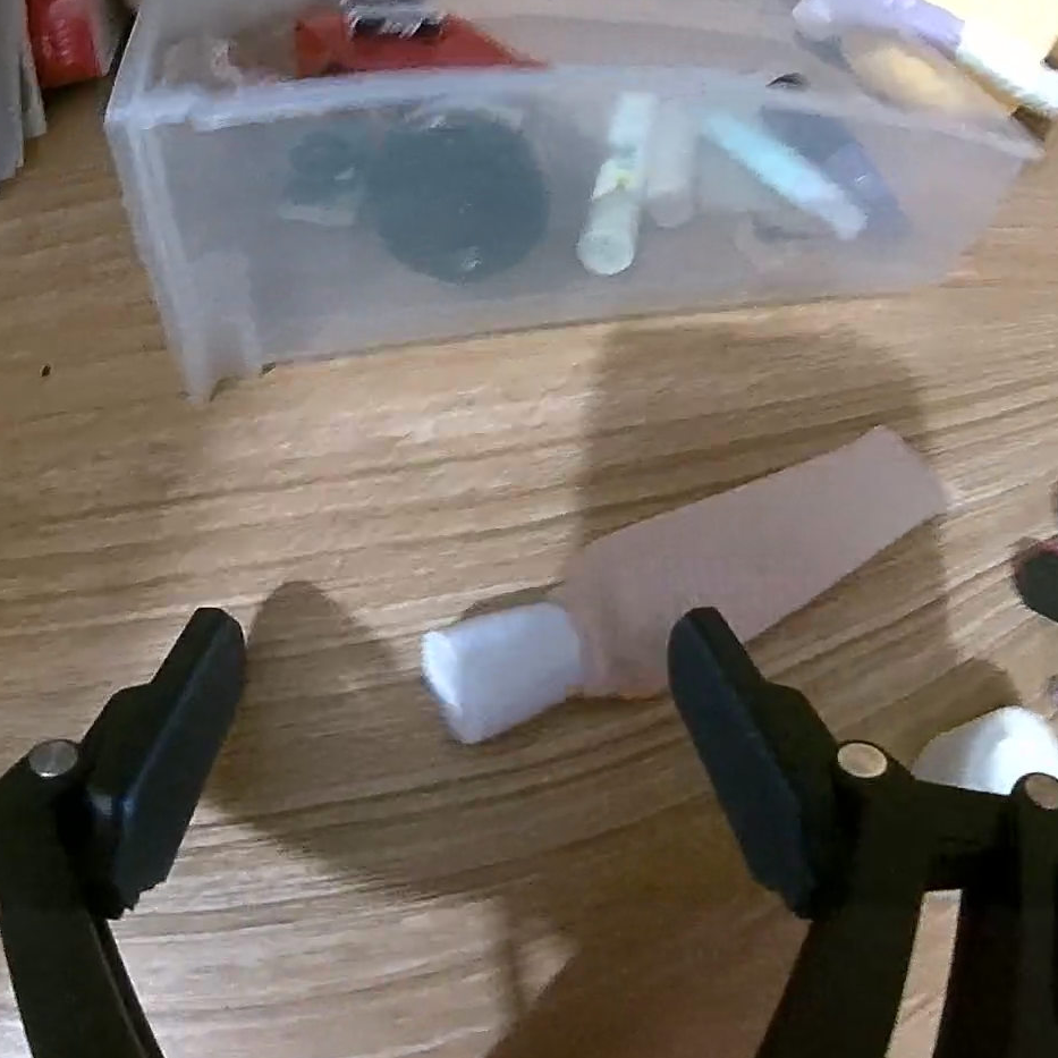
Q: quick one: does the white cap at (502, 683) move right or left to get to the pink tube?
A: Right
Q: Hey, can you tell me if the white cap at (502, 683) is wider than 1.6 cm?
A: Yep
